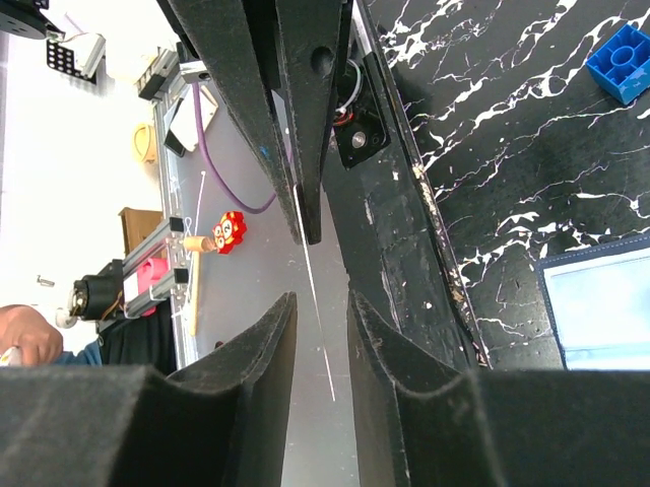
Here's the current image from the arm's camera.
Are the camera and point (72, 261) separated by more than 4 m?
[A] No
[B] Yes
A
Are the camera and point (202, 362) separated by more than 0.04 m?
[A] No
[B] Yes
B
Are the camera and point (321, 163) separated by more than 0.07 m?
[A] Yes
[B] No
A
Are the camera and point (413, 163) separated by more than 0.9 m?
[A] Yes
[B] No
B
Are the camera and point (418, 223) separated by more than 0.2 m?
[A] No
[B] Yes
B
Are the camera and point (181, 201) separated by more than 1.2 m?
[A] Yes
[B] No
B
